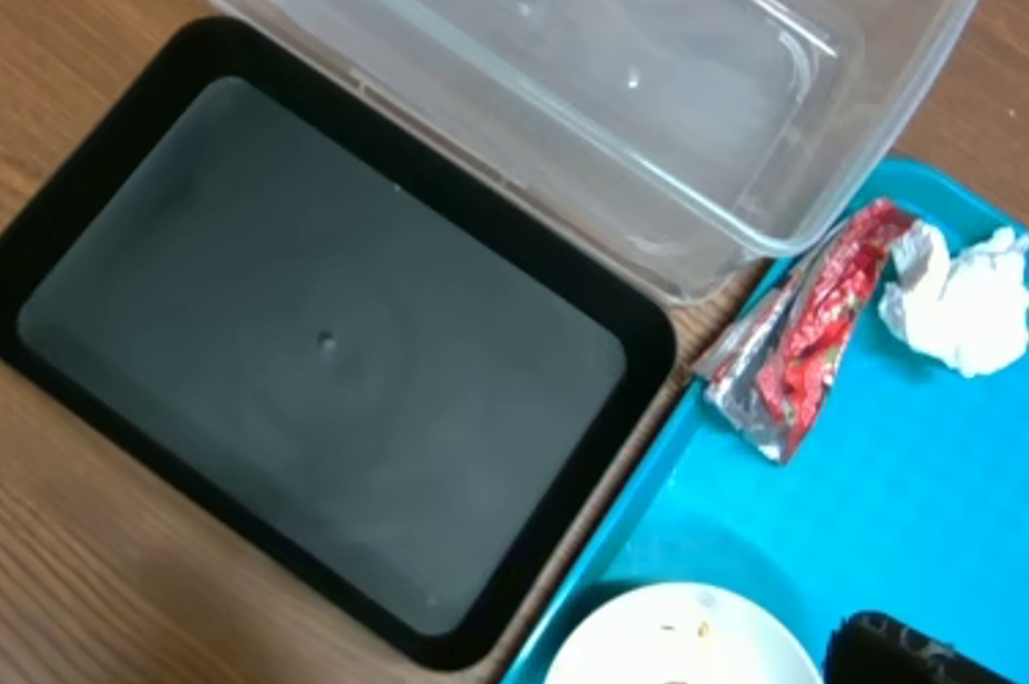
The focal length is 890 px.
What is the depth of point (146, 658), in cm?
38.1
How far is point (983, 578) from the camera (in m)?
0.411
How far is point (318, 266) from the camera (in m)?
0.422
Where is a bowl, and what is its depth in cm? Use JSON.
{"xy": [674, 633], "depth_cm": 38.4}
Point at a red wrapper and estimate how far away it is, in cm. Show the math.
Pixel: (773, 359)
Opposite edges: (731, 423), (910, 224)
Apparent span = sqrt((910 - 731)**2 + (423 - 224)**2) = 268 px
Real span ~ 12.7 cm
Depth = focal length * real span / apparent span = 890 * 12.7 / 268 = 42.2 cm
